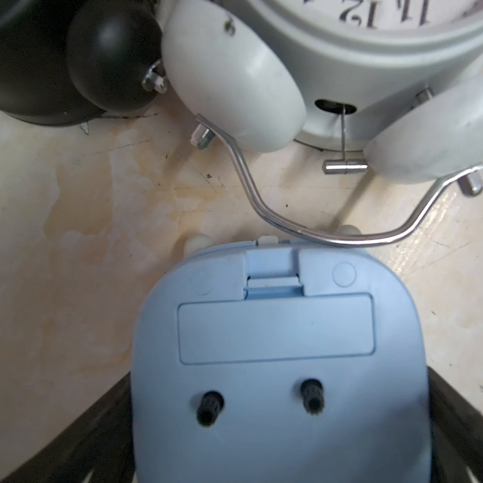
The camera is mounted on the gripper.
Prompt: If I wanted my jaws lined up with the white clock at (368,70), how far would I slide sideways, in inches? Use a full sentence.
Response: For the fingers to line up with the white clock at (368,70), the hand should shift 1.1 inches to the right.

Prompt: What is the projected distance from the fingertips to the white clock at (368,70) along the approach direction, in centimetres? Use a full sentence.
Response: The approach-axis offset between the TCP and the white clock at (368,70) is 2.9 centimetres.

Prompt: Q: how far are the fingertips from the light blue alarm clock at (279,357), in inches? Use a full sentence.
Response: The Euclidean distance from the gripper fingertips to the light blue alarm clock at (279,357) is 0.9 inches.

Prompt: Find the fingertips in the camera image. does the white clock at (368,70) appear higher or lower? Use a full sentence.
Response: The white clock at (368,70) is higher in the camera image.

